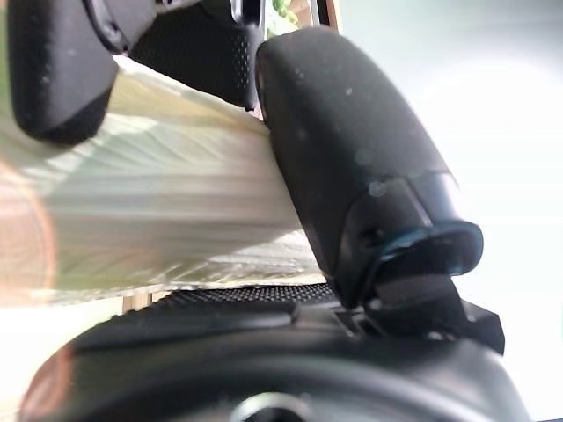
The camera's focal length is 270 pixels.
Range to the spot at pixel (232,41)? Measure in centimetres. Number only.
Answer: 15.1
